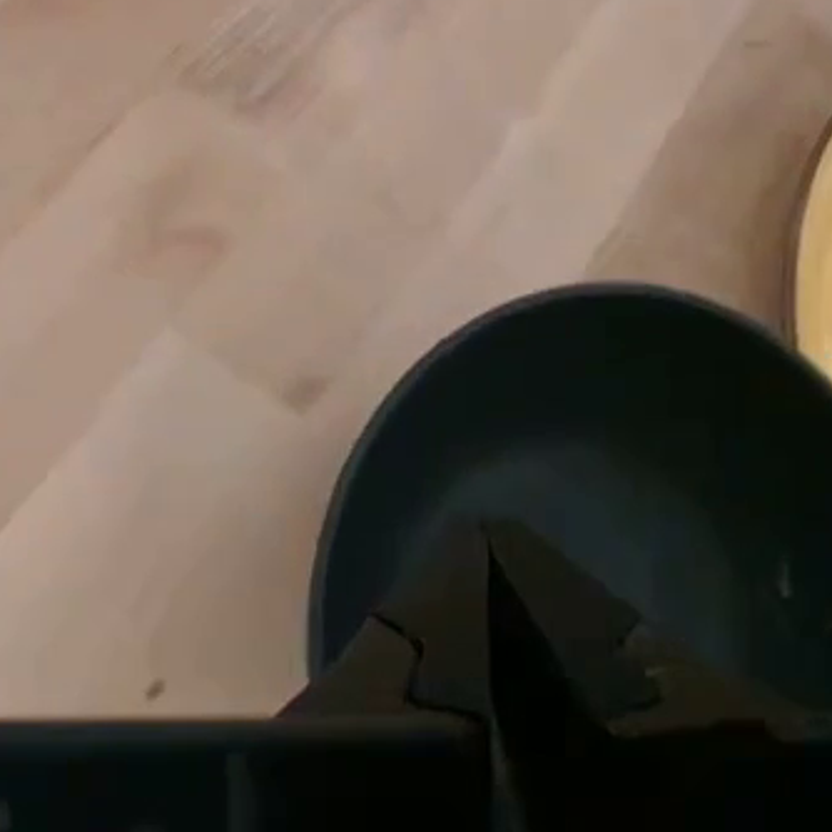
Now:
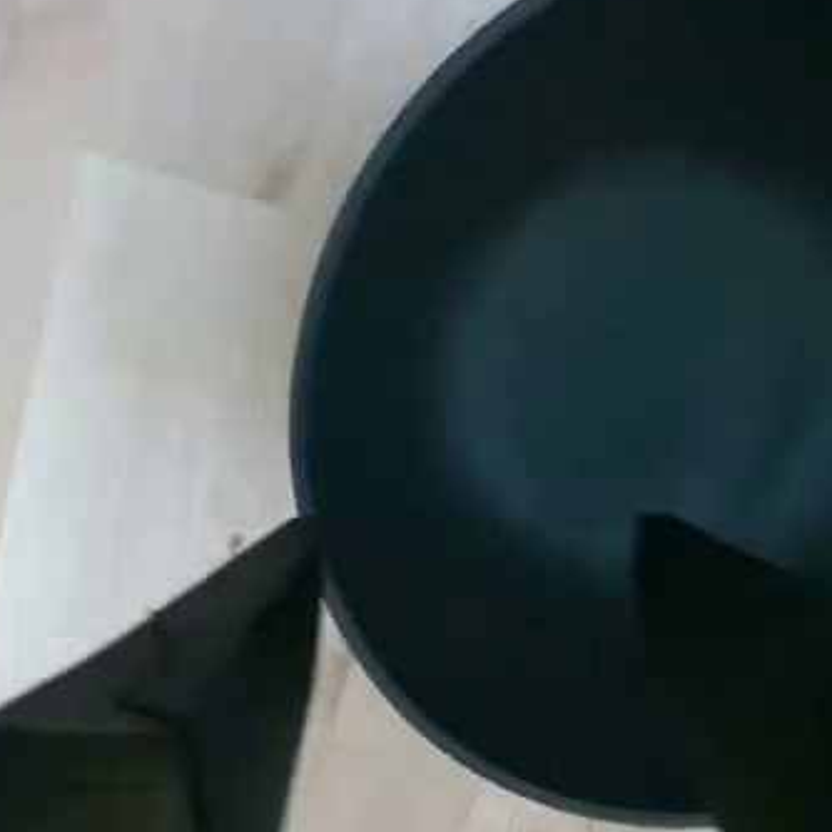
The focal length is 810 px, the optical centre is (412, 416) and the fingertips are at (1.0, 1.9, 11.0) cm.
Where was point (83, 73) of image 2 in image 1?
[189, 279]
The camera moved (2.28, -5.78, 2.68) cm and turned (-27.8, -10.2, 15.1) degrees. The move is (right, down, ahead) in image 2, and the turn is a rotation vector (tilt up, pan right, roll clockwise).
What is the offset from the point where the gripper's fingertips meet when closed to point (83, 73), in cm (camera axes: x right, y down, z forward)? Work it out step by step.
Same point in image 1: (189, 279)
Lens distortion: small
Without the rotation = (189, 279) rotated by (27.8, 10.2, -15.1) degrees = (219, -119)
Disparity in y = -119 - 73 = -192 px
Pixels from centre = -119 - 416 = -535 px
Depth = (focal length · move down - pixels from centre · move ahead) / disparity = (810 · (-5.78) - (-535) · 2.68) / (-192) = (-4681.8 - (-1433.8)) / (-192) = -3248 / (-192) = 16.9 cm
Right of the camera = (x - centre x) · depth / focal length = (83 - 412) · 16.9 / 810 = -6.9 cm
Down from the camera = (y - centre y) · depth / focal length = (73 - 416) · 16.9 / 810 = -7.2 cm
Offset = (right, down, depth) - fingertips = (-6.9, -7.2, 16.9) - (1.0, 1.9, 11.0) = (-7.9, -9.1, 5.9) cm
Is that point where the fingertips would close? no
